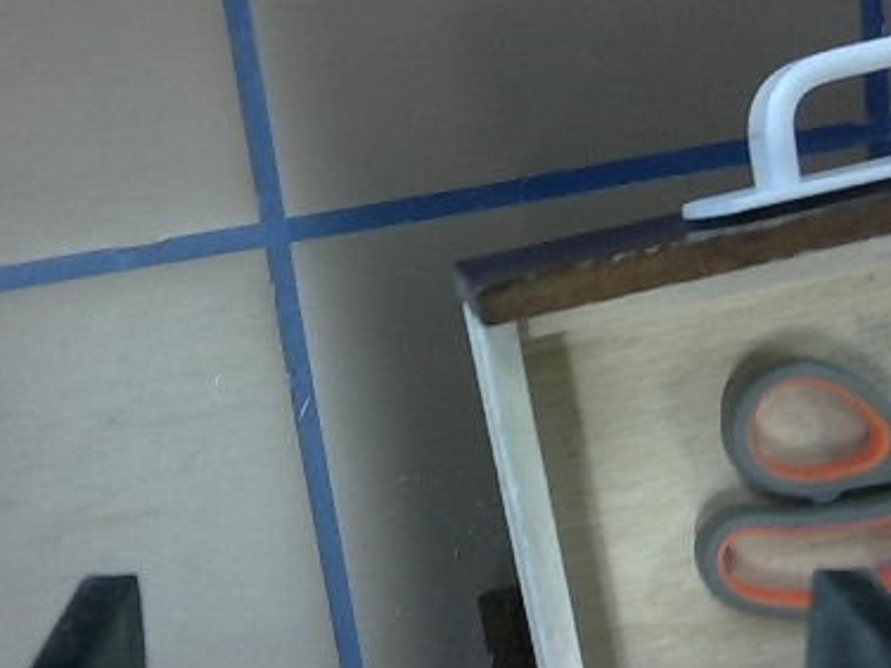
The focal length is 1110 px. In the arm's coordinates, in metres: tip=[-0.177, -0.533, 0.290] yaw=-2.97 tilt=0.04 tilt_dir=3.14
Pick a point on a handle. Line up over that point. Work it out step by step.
Handle: at (780, 181)
Going straight down, the gripper lands at: (409, 258)
Offset right in the image ≈ 0.090 m
Offset up in the image ≈ 0.043 m
Image right, in the arm's axes = (cos(yaw), sin(yaw)) = (cos(-2.97), sin(-2.97)) = (-0.985, -0.171)
Image up, in the arm's axes = (-sin(yaw), cos(yaw)) = (0.171, -0.985)
Move = offset right * image right + offset up * image up = 0.090 * (-0.985, -0.171) + 0.043 * (0.171, -0.985) = (-0.081, -0.058) m
New position = tip + move = (-0.177, -0.533) + (-0.081, -0.058) = (-0.258, -0.591) m
Distance to move = sqrt((-0.081)^2 + (-0.058)^2) = 0.100 m
Lined up already (within 0.02 m)? 0.100 >= 0.02, so no
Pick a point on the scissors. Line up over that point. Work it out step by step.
Scissors: at (889, 484)
Going straight down, the gripper lands at: (409, 258)
Offset right in the image ≈ 0.138 m
Offset up in the image ≈ -0.050 m
Image right, in the arm's axes = (cos(yaw), sin(yaw)) = (cos(-2.97), sin(-2.97)) = (-0.985, -0.171)
Image up, in the arm's axes = (-sin(yaw), cos(yaw)) = (0.171, -0.985)
Move = offset right * image right + offset up * image up = 0.138 * (-0.985, -0.171) + (-0.050) * (0.171, -0.985) = (-0.144, 0.026) m
New position = tip + move = (-0.177, -0.533) + (-0.144, 0.026) = (-0.321, -0.507) m
Distance to move = sqrt((-0.144)^2 + 0.026^2) = 0.146 m
Lined up already (within 0.02 m)? 0.146 >= 0.02, so no
